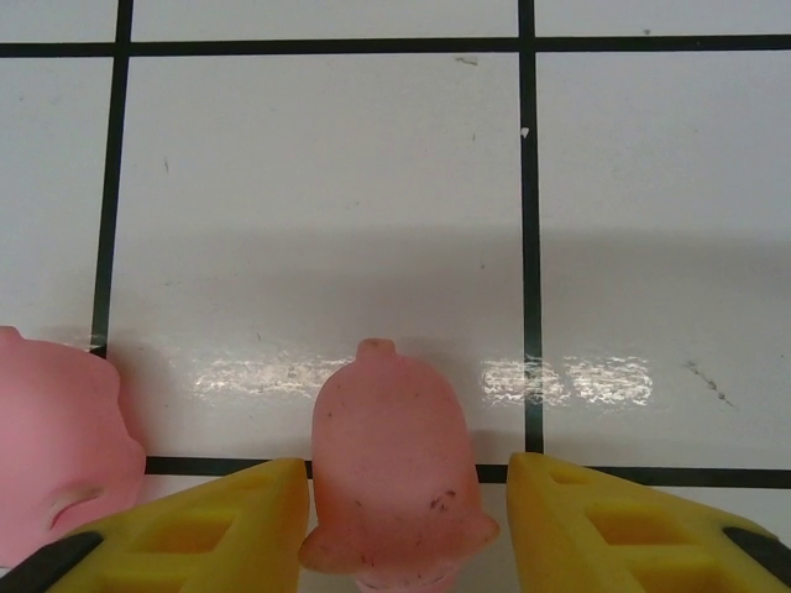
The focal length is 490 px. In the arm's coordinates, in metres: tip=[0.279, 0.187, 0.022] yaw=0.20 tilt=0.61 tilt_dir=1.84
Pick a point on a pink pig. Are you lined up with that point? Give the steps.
Pink pig: at (402, 518)
Spot straight below the gripper: (406, 481)
Gap right in the image ≈ 0.000 m
Gap up in the image ≈ -0.003 m
Image right, in the arm's axes = (cos(yaw), sin(yaw)) = (cos(0.20), sin(0.20)) = (0.980, 0.199)
Image up, in the arm's axes = (-sin(yaw), cos(yaw)) = (-0.199, 0.980)
Move = gap right * image right + gap up * image up = 0.000 * (0.980, 0.199) + (-0.003) * (-0.199, 0.980) = (0.001, -0.003) m
Target = tip + move = (0.279, 0.187) + (0.001, -0.003) = (0.280, 0.184) m
Distance to move = sqrt(0.001^2 + (-0.003)^2) = 0.003 m
Lined up (within 0.02 m)? 0.003 < 0.02, so yes
